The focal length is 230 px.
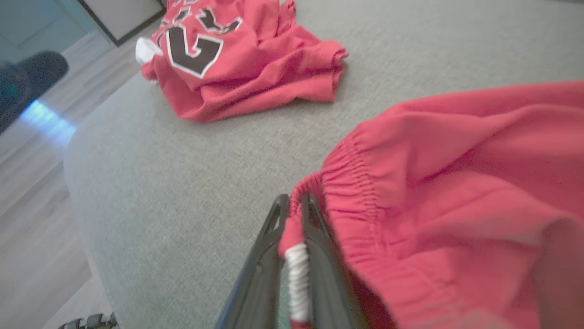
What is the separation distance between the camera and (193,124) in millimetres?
239

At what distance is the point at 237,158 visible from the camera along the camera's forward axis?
0.191 m

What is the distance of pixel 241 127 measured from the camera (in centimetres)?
20.8

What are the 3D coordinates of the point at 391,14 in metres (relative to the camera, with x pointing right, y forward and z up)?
(0.112, 0.248, 0.190)

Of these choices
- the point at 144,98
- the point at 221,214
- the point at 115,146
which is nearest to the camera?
the point at 221,214

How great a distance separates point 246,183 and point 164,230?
80 mm

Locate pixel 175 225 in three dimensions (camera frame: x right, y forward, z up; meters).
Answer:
(-0.095, 0.181, -0.035)

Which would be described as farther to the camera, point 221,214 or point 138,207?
point 138,207

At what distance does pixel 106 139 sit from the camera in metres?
0.296

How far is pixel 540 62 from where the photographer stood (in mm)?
152

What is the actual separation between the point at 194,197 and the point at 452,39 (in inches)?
10.35

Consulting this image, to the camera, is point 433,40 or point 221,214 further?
point 433,40

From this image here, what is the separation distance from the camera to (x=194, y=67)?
0.197m

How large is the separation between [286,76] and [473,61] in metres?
0.149

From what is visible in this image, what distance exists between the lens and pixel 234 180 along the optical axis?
18.0 centimetres

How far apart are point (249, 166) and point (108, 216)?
0.159 m

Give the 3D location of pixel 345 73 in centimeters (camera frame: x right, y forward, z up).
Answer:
(4.8, 20.4, 9.9)

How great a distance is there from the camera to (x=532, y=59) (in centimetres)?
15.6

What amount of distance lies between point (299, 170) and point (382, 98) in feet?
0.285

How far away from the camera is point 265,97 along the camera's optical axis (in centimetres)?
19.7

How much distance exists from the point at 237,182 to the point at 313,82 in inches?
4.00

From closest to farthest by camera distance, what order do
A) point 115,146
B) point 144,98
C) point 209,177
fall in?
point 209,177 → point 115,146 → point 144,98

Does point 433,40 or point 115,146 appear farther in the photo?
point 115,146
